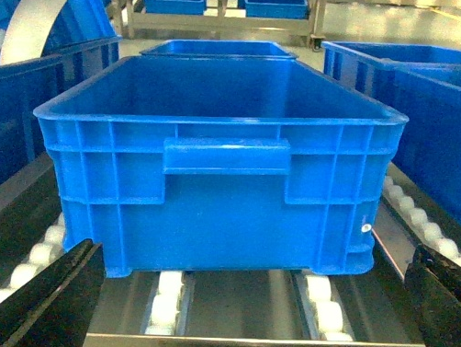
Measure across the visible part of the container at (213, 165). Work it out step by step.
Real span ≈ 29.0 cm
Opposite edges: (55, 167), (387, 163)
Apparent span = √((387 - 55)² + (167 - 163)²) = 332 px
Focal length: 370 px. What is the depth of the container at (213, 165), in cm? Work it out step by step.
Distance from the camera = focal length × real span / apparent span = 370 × 29.0 / 332 = 32.3 cm
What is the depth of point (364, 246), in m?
0.360
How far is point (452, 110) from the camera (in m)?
0.487
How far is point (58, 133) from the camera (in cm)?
30.1
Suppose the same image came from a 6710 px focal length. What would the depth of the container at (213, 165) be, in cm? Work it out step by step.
Distance from the camera = focal length × real span / apparent span = 6710 × 29.0 / 332 = 586.1 cm
